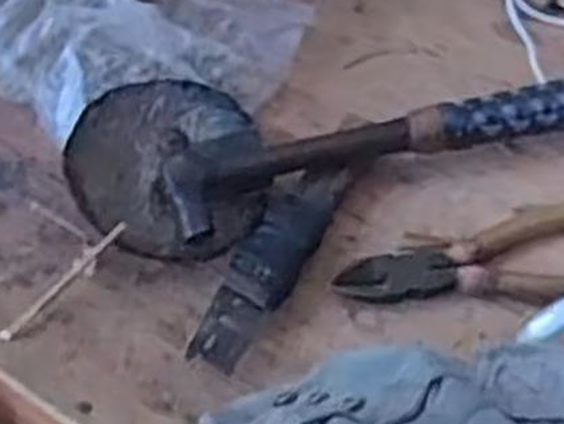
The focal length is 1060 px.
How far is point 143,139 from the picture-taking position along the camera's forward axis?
20.29 inches

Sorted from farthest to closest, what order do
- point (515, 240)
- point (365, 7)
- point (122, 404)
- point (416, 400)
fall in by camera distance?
point (365, 7) > point (515, 240) > point (122, 404) > point (416, 400)

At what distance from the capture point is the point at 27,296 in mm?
475

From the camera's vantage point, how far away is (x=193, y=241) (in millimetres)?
481

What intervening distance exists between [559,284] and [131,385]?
0.204 meters

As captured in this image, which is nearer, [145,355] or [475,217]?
[145,355]

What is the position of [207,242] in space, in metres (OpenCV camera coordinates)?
(-0.034, 0.014, 0.481)

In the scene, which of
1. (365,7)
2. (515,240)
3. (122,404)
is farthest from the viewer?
(365,7)

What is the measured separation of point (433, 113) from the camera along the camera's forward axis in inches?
20.79

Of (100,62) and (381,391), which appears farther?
(100,62)

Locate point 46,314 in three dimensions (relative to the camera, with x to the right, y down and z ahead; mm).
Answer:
(-106, 46, 474)

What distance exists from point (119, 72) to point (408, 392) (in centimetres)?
23.9

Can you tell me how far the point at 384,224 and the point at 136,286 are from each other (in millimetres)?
125

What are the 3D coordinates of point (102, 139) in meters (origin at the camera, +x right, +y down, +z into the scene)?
(-0.086, -0.035, 0.506)

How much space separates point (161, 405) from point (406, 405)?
0.128m

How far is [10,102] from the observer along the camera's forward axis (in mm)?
536

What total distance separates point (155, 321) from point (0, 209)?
3.73 inches

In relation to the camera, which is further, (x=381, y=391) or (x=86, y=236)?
(x=86, y=236)

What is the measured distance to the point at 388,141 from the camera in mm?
524

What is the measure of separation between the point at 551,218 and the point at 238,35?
0.181 m

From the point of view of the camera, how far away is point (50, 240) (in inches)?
19.51

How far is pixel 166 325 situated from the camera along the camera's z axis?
18.92 inches

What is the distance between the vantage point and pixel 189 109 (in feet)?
1.721
